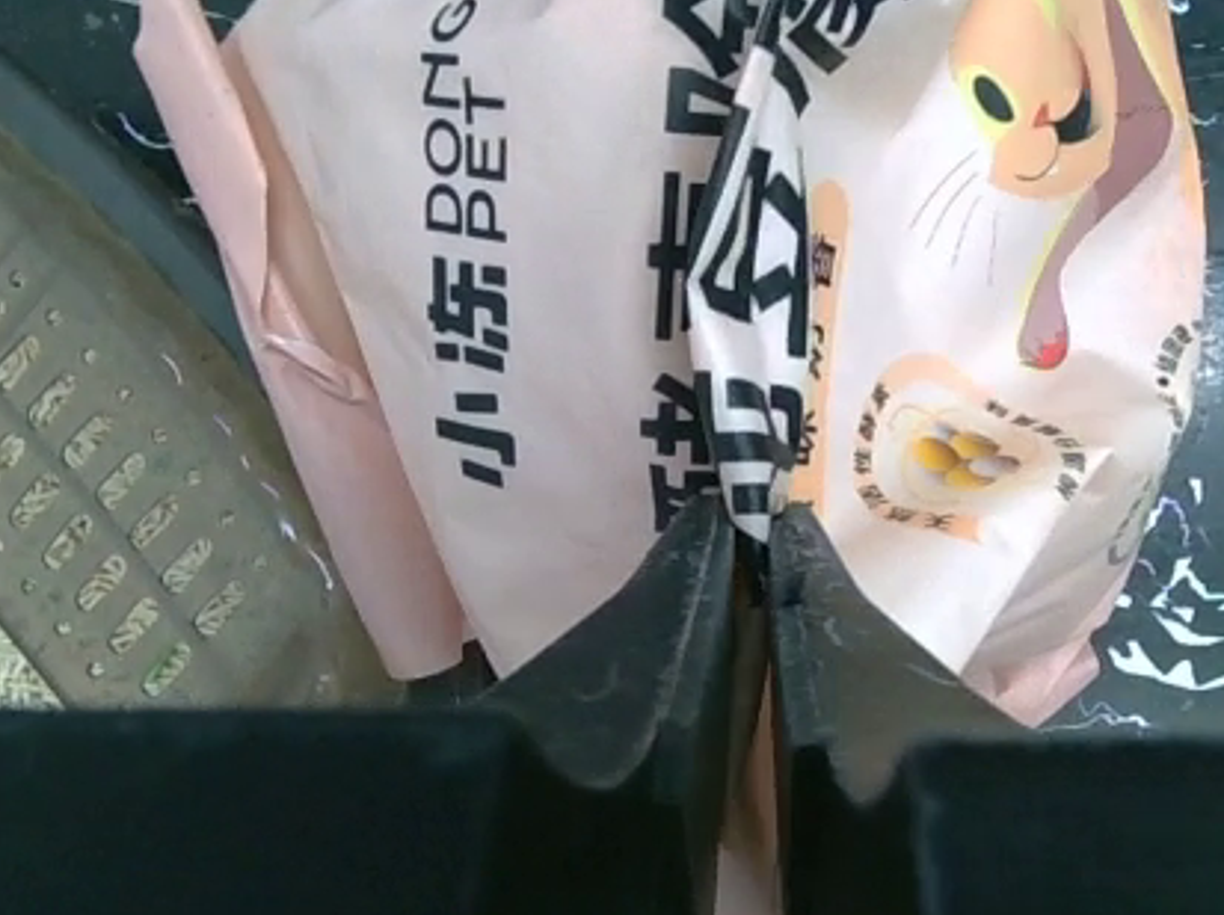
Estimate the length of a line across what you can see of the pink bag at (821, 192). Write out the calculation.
Physical size ≈ 17.7 cm
Edges: (200, 192), (1198, 192)
Apparent size = 1198 - 200 = 998 px
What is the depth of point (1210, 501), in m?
0.287
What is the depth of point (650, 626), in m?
0.101
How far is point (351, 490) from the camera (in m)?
0.187
